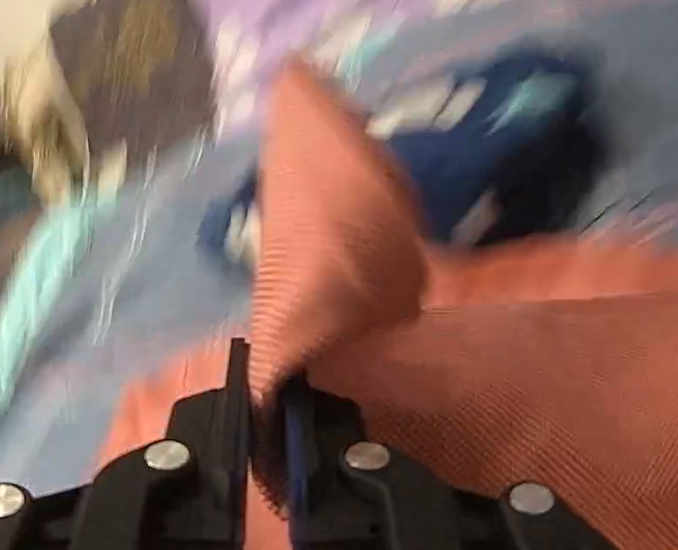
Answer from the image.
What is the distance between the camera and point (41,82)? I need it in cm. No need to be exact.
approx. 122 cm
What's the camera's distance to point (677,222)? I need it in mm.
approx. 247 mm
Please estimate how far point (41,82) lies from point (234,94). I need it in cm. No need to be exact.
approx. 67 cm
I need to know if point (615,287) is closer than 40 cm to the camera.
yes
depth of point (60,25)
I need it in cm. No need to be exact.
approx. 116 cm
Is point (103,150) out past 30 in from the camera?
yes
